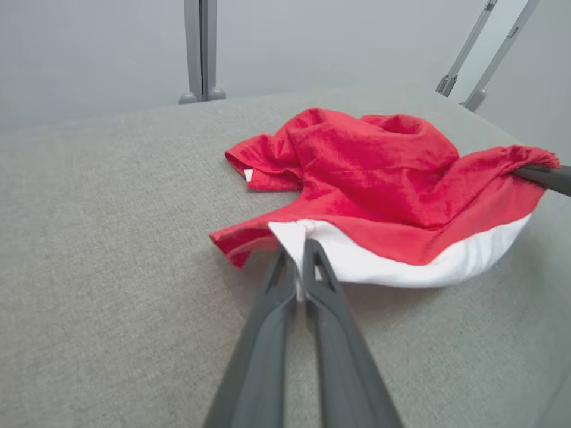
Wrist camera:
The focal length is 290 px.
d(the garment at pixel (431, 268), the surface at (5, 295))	26.7cm.
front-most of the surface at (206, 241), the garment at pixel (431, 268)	The garment at pixel (431, 268).
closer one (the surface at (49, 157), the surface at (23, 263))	The surface at (23, 263).
